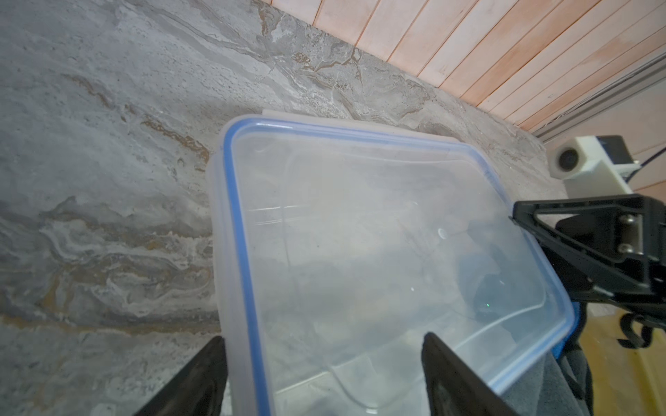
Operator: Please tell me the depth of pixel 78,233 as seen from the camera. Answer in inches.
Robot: 5.4 inches
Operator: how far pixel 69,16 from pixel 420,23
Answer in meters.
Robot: 0.419 meters
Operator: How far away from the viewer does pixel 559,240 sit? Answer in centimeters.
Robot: 16.7 centimeters
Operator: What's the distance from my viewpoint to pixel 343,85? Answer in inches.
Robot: 11.9 inches
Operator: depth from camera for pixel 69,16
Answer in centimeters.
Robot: 17.7 centimeters
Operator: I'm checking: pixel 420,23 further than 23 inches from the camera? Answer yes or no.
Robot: no
